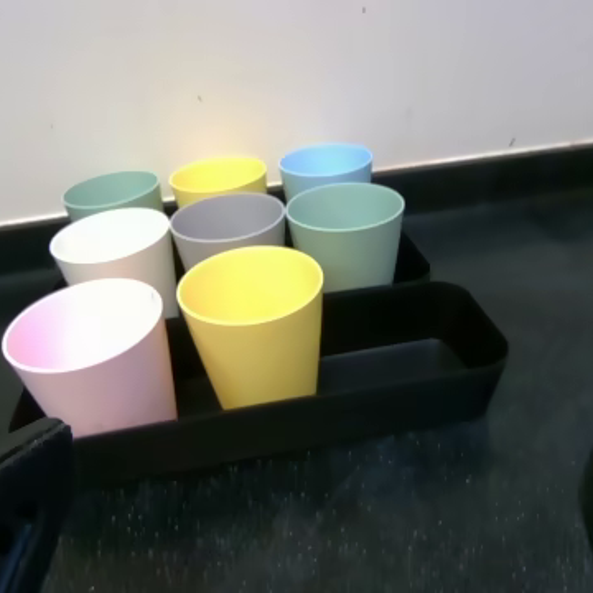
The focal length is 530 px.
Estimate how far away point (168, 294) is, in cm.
36.9
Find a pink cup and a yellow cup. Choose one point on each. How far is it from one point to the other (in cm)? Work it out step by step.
Pink cup: pixel (86, 340), depth ≈ 29.1 cm
Yellow cup: pixel (251, 290), depth ≈ 31.0 cm
Offset in the image plane ≈ 9.3 cm
Depth offset = 31.0 − 29.1 = 1.9 cm
Total distance = √(offset in the image plane² + depth offset²) = √(9.3² + 1.9²) = 9.5 cm
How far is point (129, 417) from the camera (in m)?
0.26
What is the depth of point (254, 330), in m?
0.25
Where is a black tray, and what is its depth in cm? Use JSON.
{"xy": [415, 346], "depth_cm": 36.1}
